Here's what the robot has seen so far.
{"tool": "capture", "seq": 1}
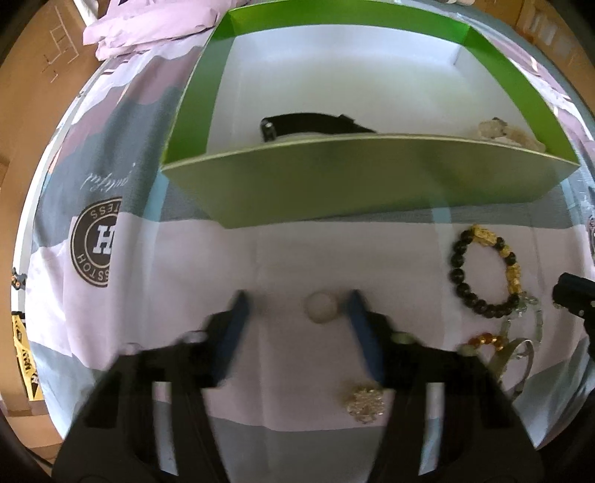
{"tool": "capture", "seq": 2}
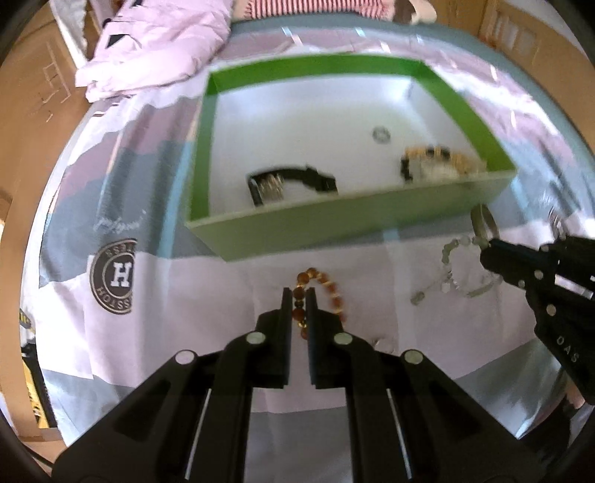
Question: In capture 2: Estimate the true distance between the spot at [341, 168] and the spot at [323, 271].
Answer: Approximately 0.105 metres.

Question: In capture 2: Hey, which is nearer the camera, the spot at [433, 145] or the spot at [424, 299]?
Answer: The spot at [424, 299].

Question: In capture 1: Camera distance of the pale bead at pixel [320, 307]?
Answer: Approximately 0.122 metres.

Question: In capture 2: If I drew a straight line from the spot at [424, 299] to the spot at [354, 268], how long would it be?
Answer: Approximately 0.067 metres.

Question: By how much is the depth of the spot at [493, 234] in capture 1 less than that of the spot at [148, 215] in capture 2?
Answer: 0.076 metres.

